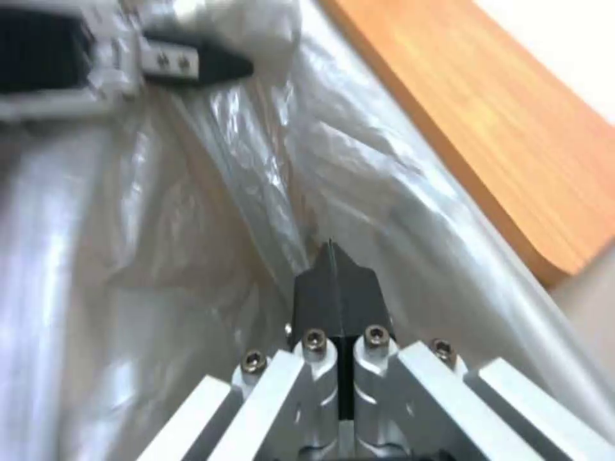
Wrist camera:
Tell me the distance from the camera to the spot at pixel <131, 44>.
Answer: Approx. 14.9 centimeters.
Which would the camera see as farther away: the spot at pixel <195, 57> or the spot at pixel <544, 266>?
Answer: The spot at pixel <544, 266>.
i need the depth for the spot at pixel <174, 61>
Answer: Approx. 16.2 centimeters.
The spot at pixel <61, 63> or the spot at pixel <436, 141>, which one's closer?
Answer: The spot at pixel <61, 63>.
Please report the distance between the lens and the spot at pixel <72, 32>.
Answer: Approx. 13.4 centimeters.
